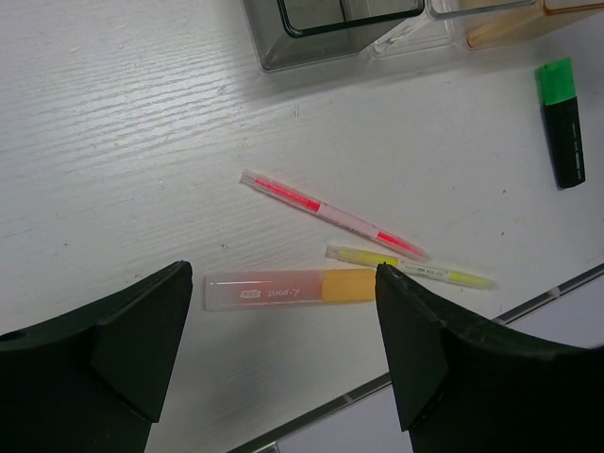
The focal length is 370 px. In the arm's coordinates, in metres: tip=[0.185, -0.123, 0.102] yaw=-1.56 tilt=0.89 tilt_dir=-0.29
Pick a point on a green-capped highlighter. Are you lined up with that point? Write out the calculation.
Green-capped highlighter: pixel (554, 75)
Spot straight below the gripper: (237, 248)
Error right in the picture ≈ 0.252 m
Error up in the picture ≈ 0.133 m
Picture right, in the arm's axes = (cos(yaw), sin(yaw)) = (cos(-1.56), sin(-1.56)) = (0.011, -1.000)
Picture up, in the arm's axes = (-sin(yaw), cos(yaw)) = (1.000, 0.011)
Move = error right · picture right + error up · picture up = 0.252 · (0.011, -1.000) + 0.133 · (1.000, 0.011) = (0.136, -0.251) m
Target = tip + move = (0.185, -0.123) + (0.136, -0.251) = (0.321, -0.374) m
Distance to move = √(0.136² + (-0.251)²) = 0.285 m
Lined up (within 0.02 m)? 0.285 ≥ 0.02, so no
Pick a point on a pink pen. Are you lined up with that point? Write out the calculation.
Pink pen: pixel (293, 197)
Spot straight below the gripper: (237, 248)
Error right in the picture ≈ 0.035 m
Error up in the picture ≈ 0.033 m
Picture right, in the arm's axes = (cos(yaw), sin(yaw)) = (cos(-1.56), sin(-1.56)) = (0.011, -1.000)
Picture up, in the arm's axes = (-sin(yaw), cos(yaw)) = (1.000, 0.011)
Move = error right · picture right + error up · picture up = 0.035 · (0.011, -1.000) + 0.033 · (1.000, 0.011) = (0.033, -0.035) m
Target = tip + move = (0.185, -0.123) + (0.033, -0.035) = (0.218, -0.158) m
Distance to move = √(0.033² + (-0.035)²) = 0.048 m
Lined up (within 0.02 m)? 0.048 ≥ 0.02, so no
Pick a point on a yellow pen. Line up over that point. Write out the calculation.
Yellow pen: pixel (351, 255)
Spot straight below the gripper: (237, 248)
Error right in the picture ≈ 0.080 m
Error up in the picture ≈ -0.007 m
Picture right, in the arm's axes = (cos(yaw), sin(yaw)) = (cos(-1.56), sin(-1.56)) = (0.011, -1.000)
Picture up, in the arm's axes = (-sin(yaw), cos(yaw)) = (1.000, 0.011)
Move = error right · picture right + error up · picture up = 0.080 · (0.011, -1.000) + (-0.007) · (1.000, 0.011) = (-0.006, -0.080) m
Target = tip + move = (0.185, -0.123) + (-0.006, -0.080) = (0.179, -0.203) m
Distance to move = √((-0.006)² + (-0.080)²) = 0.080 m
Already lined up (within 0.02 m)? 0.080 ≥ 0.02, so no
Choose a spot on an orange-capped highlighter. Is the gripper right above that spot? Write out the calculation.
Orange-capped highlighter: pixel (279, 288)
Spot straight below the gripper: (237, 248)
Error right in the picture ≈ 0.028 m
Error up in the picture ≈ -0.026 m
Picture right, in the arm's axes = (cos(yaw), sin(yaw)) = (cos(-1.56), sin(-1.56)) = (0.011, -1.000)
Picture up, in the arm's axes = (-sin(yaw), cos(yaw)) = (1.000, 0.011)
Move = error right · picture right + error up · picture up = 0.028 · (0.011, -1.000) + (-0.026) · (1.000, 0.011) = (-0.026, -0.028) m
Target = tip + move = (0.185, -0.123) + (-0.026, -0.028) = (0.159, -0.151) m
Distance to move = √((-0.026)² + (-0.028)²) = 0.038 m
Lined up (within 0.02 m)? 0.038 ≥ 0.02, so no
